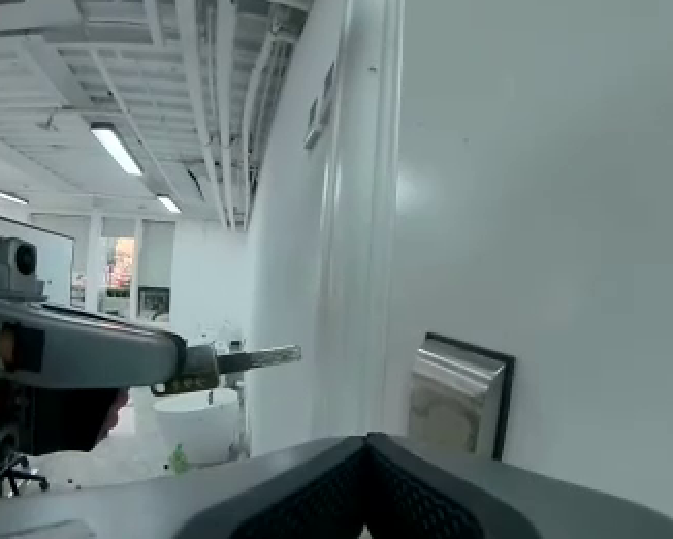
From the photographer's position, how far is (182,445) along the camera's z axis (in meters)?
1.862

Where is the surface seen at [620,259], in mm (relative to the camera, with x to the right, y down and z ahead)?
(95, -5, 81)

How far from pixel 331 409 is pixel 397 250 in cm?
18.4

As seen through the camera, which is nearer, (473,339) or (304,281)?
(473,339)

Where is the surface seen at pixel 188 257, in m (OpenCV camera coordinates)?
(-1.966, -0.179, 4.020)

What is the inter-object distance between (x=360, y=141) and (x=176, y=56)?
195.5 cm

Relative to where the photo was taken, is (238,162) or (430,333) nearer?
(430,333)

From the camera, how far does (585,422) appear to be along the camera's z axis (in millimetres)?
84

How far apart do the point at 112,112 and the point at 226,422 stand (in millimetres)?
2437

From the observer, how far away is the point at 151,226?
4099 mm

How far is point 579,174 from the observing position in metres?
0.098

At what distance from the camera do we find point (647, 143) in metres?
0.071

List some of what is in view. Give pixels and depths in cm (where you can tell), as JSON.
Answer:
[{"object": "plate", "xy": [455, 397], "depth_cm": 14.6}, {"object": "key", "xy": [250, 360]}]

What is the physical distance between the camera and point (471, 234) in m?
0.158

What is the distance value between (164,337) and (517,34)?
239 mm

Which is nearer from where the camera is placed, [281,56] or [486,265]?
[486,265]

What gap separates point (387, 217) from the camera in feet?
0.846

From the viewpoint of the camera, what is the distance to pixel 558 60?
10.4 cm
